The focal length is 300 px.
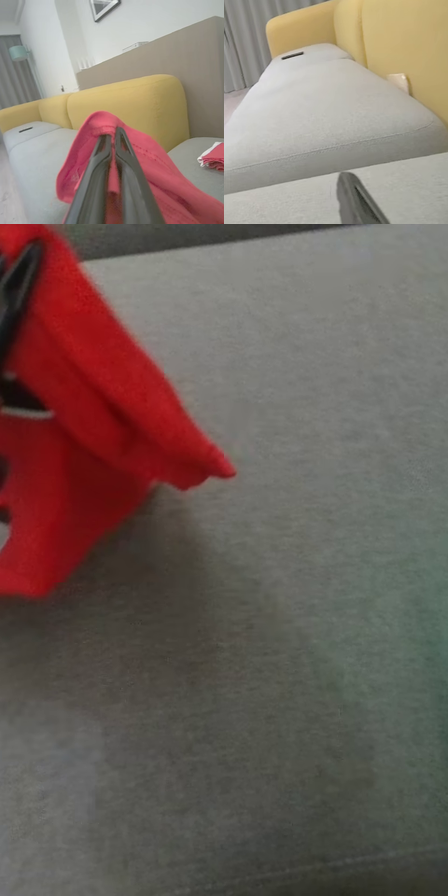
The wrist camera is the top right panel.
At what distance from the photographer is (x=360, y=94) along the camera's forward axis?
86.2cm

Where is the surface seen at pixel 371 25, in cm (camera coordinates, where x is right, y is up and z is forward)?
(13.9, 35.4, 139.4)

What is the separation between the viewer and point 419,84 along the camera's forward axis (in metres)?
0.877

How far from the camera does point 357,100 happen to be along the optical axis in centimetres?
80.5

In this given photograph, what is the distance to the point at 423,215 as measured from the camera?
0.302m

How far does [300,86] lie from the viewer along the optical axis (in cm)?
108.5

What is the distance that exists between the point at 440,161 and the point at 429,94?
424 millimetres

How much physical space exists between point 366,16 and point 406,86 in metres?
0.623

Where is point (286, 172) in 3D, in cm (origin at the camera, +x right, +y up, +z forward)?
(-10.1, -12.5, 61.9)

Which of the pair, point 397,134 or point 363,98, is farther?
point 363,98

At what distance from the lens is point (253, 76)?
3768mm

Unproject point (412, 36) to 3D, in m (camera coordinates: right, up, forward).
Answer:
(0.192, 0.191, 0.887)

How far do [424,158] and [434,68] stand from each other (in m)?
0.372

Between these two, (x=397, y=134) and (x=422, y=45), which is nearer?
(x=397, y=134)

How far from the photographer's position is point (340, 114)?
722mm

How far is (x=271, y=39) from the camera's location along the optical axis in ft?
9.547

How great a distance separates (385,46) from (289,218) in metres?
0.961

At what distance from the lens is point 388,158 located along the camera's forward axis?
635 millimetres

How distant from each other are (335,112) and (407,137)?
7.02 inches

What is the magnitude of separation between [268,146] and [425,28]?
0.455 metres
